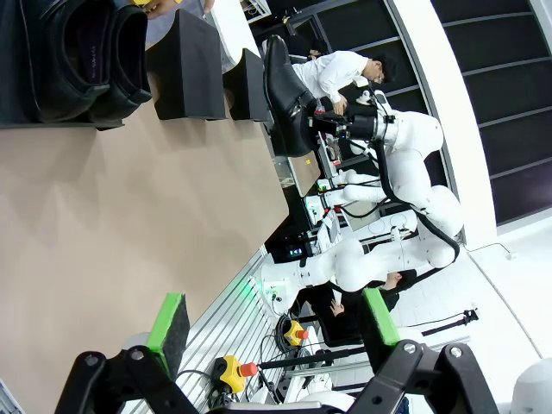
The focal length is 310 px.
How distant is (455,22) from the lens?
3148 millimetres

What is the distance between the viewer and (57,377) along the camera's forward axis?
0.255 m

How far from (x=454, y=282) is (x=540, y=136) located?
247.9cm

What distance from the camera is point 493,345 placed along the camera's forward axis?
2.091 m

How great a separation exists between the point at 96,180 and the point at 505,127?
463.1 centimetres

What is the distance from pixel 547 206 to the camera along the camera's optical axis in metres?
3.366

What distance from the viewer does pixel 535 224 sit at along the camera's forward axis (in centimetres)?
340.6

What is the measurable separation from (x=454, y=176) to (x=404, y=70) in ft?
5.315

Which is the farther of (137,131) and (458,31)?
(458,31)

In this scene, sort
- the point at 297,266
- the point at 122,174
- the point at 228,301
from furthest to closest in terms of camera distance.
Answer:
the point at 297,266
the point at 228,301
the point at 122,174

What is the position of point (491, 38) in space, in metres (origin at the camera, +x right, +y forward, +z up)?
(2.916, 3.036, 2.345)

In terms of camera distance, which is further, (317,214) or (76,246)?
(317,214)

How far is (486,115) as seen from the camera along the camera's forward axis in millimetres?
3403

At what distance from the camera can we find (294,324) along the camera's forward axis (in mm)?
1204

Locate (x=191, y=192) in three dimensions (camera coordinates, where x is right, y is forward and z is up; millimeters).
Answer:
(-177, 649, 40)

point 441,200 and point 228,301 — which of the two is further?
point 228,301

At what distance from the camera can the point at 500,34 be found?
2.956 metres

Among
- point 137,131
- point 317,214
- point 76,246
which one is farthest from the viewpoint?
point 317,214

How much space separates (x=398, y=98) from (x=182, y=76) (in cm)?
414.2

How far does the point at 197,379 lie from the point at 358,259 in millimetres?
641

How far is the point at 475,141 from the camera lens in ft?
11.592

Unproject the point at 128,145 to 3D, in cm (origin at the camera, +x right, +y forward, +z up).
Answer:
(-25.3, 49.2, 11.5)

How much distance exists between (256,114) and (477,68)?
3.884 m
